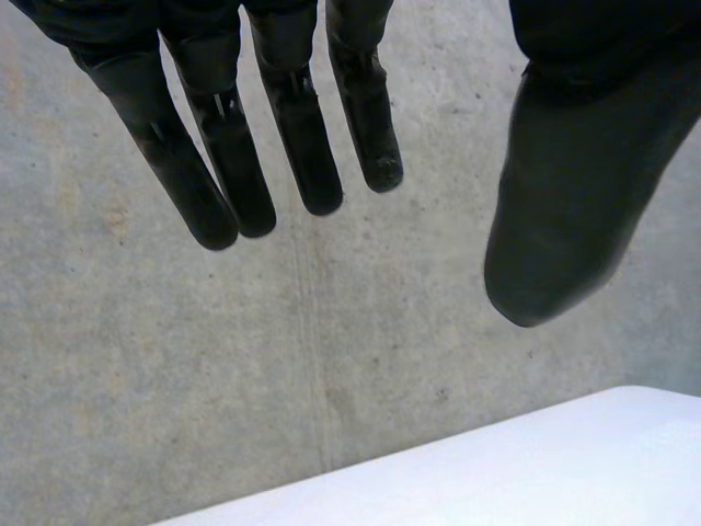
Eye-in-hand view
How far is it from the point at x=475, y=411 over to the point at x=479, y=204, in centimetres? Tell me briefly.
roughly 36.9 centimeters
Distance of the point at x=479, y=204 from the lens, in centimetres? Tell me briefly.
About 78.0 centimeters from the camera.
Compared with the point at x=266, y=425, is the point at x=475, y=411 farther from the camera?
Yep
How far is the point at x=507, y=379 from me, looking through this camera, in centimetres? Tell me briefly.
Around 78.1 centimeters.
